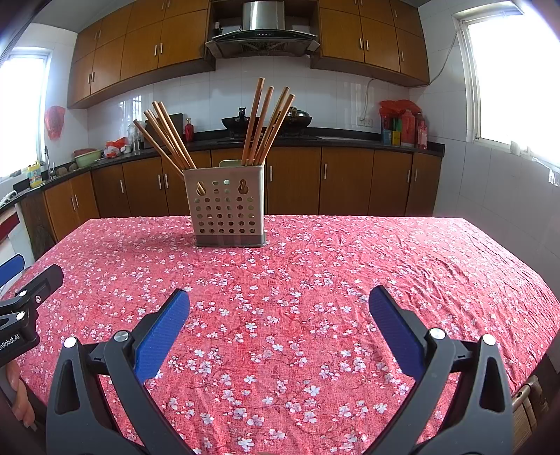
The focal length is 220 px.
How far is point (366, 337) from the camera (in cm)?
19.7
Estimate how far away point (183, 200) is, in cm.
146.0
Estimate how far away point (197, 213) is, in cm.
35.0
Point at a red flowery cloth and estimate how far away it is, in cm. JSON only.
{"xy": [280, 361], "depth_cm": 17.9}
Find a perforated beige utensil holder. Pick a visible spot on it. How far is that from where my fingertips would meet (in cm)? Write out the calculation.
Where the fingertips would meet: pixel (281, 287), depth ≈ 12.9 cm
Perforated beige utensil holder: pixel (228, 215), depth ≈ 35.4 cm
Forward = object depth - fingertip depth = 35.4 - 12.9 = 22.5 cm
Right of the fingertips ≈ -8.7 cm
Down from the fingertips ≈ -5.6 cm
Total distance = √(forward² + right² + down²) = √(22.5² + (-8.7)² + (-5.6)²) = 24.8 cm
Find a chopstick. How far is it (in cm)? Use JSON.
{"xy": [244, 163], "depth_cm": 31.3}
